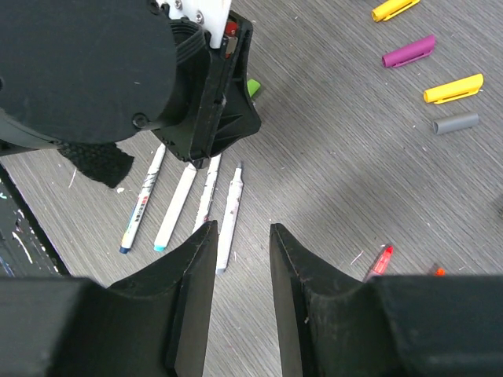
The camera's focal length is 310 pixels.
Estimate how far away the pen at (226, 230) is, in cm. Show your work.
Real size ~ 11.2 cm
Edge pixels: (218, 274), (240, 163)
Size in pixels = sqrt((240 - 218)**2 + (274 - 163)**2) = 113 px
Distance from the camera = focal length * real size / size in pixels = 310 * 11.2 / 113 = 30.7 cm
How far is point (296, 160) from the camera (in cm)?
29.4
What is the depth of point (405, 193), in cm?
26.7
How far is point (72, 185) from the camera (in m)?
0.364
